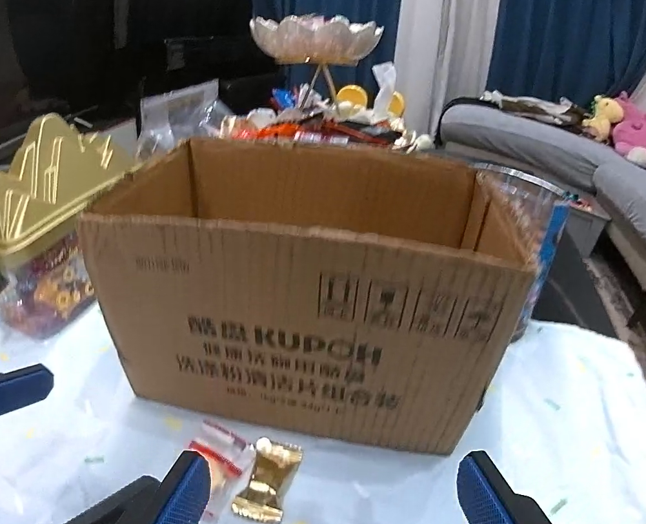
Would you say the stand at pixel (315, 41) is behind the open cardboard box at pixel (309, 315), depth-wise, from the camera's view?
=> yes
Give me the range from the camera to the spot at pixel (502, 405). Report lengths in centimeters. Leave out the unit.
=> 26.9
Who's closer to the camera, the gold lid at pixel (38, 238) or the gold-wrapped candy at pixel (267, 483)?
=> gold-wrapped candy
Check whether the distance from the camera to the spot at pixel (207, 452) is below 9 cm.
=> no
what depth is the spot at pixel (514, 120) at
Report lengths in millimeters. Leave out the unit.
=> 1639
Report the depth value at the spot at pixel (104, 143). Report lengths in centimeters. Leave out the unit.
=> 38.2
